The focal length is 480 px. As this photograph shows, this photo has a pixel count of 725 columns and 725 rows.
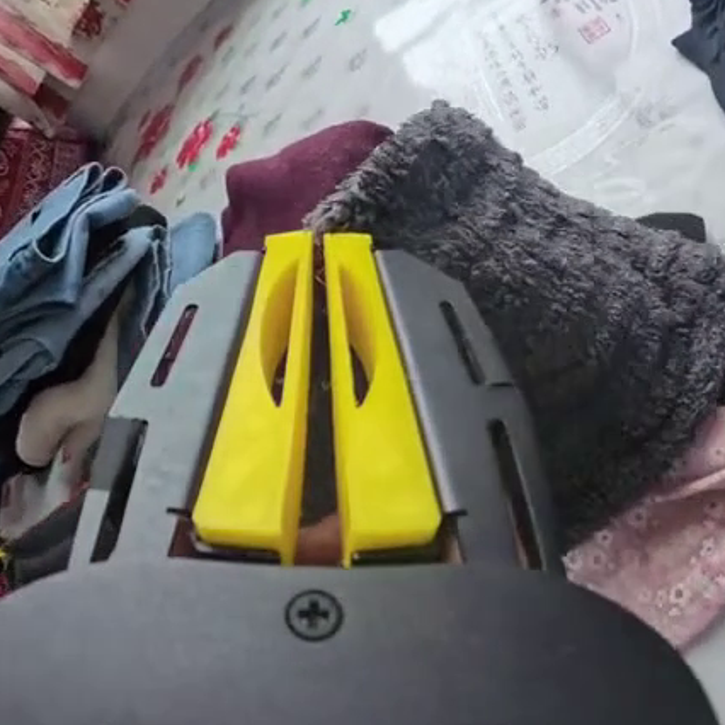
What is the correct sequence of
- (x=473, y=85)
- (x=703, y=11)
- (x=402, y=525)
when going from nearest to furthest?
1. (x=402, y=525)
2. (x=703, y=11)
3. (x=473, y=85)

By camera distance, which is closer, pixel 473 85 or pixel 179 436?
pixel 179 436

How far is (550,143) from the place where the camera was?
36.0 centimetres

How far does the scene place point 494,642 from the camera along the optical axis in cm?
5.2

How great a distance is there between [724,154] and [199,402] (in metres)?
0.362

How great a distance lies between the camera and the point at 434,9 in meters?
0.494

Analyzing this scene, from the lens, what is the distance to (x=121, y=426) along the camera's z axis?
0.241 feet

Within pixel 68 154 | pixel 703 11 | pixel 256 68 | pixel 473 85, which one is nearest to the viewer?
pixel 703 11

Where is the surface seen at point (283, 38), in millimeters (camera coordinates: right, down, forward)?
(-137, -596, 745)

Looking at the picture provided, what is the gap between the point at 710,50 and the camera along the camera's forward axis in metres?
0.261

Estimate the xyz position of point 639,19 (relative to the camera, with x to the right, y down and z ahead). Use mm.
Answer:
(257, -277, 312)

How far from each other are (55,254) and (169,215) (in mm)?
456

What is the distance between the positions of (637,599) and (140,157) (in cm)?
132.1

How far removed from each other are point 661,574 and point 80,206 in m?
0.626

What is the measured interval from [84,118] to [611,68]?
1617mm

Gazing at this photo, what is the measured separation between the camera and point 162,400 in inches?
3.05

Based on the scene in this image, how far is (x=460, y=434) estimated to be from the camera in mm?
77

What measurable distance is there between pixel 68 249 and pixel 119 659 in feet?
1.678

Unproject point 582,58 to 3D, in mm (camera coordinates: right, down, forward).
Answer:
(207, -254, 348)

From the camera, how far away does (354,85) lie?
1.845 feet

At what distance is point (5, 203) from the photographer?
48.85 inches

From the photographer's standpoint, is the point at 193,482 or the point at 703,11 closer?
the point at 193,482

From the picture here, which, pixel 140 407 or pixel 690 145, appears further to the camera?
pixel 690 145
